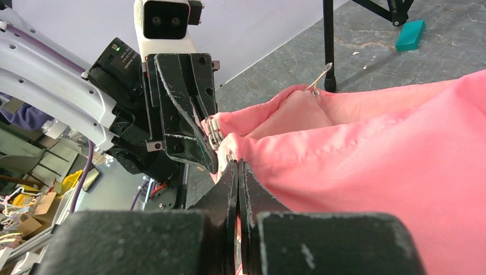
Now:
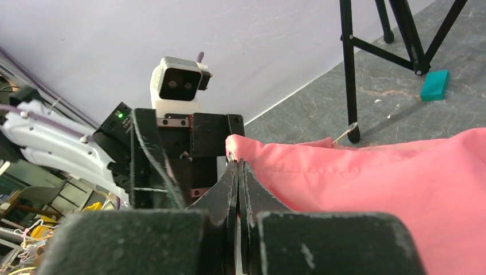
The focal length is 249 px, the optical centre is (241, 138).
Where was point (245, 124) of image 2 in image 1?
[226, 81]
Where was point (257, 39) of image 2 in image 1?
out of view
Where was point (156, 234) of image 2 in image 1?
on the gripper
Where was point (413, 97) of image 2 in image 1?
[389, 48]
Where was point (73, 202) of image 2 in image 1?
[54, 171]
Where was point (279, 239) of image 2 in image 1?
on the gripper
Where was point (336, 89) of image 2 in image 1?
[317, 43]
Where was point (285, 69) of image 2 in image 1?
[267, 24]
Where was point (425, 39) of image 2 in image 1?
out of view
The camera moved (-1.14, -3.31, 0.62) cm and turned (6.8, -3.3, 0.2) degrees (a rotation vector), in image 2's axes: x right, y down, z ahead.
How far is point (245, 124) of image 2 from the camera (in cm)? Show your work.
Same point in image 1: (226, 81)
Lens distortion: small
With the camera's turn undone = (226, 81) rotated by (-6.8, 3.3, -0.2) degrees = (240, 112)
Parallax in y = 112 - 124 = -12 px
Pixels from centre = 112 - 138 = -26 px
Depth = (focal length * move down - pixels from centre * move ahead) / parallax = (249 * (-3.31) - (-26) * 0.62) / (-12) = (-824.19 - (-16.12)) / (-12) = -808.07 / (-12) = 67.3 cm
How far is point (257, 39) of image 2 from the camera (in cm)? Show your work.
Same point in image 1: out of view, so can't triangulate
Depth by eye ≈ 60.8 cm
